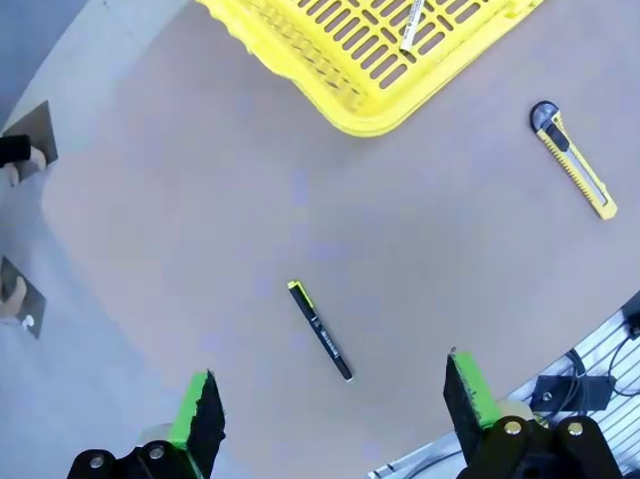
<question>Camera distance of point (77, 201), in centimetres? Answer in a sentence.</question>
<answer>From where the picture was taken, point (77, 201) is about 49.5 centimeters away.</answer>
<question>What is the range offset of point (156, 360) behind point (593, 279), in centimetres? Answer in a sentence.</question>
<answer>The front-to-back separation from point (593, 279) back to point (156, 360) is 12.9 centimeters.</answer>
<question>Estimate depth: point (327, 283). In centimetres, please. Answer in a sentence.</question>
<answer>The distance from the camera to point (327, 283) is 44.7 centimeters.</answer>
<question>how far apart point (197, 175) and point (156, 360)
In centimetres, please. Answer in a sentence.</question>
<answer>The vector from point (197, 175) to point (156, 360) has a length of 26.2 centimeters.</answer>
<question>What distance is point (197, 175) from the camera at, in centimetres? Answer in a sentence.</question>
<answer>Measured from the camera, point (197, 175) is 45.3 centimeters away.</answer>
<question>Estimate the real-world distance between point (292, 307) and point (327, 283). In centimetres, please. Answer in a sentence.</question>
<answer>In the real scene, point (292, 307) and point (327, 283) are separated by 5.1 centimeters, point to point.</answer>
